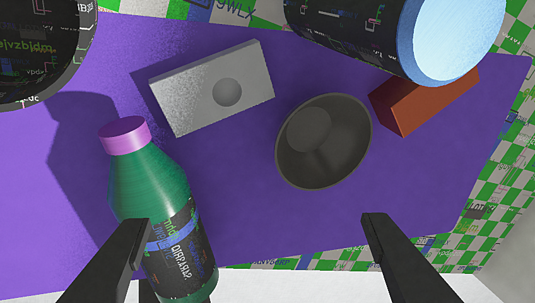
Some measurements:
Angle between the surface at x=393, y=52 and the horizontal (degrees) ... 89°
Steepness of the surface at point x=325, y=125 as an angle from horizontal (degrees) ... 0°
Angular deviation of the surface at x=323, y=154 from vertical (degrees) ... 41°
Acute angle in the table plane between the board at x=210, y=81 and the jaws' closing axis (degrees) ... 17°
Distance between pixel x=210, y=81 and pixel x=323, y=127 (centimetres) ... 11.1cm
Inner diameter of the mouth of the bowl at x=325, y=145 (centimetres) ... 8.3cm
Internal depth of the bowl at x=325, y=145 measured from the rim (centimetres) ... 3.1cm
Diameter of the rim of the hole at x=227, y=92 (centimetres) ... 2.2cm
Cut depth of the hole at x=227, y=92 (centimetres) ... 0.8cm
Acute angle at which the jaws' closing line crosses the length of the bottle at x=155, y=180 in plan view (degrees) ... 81°
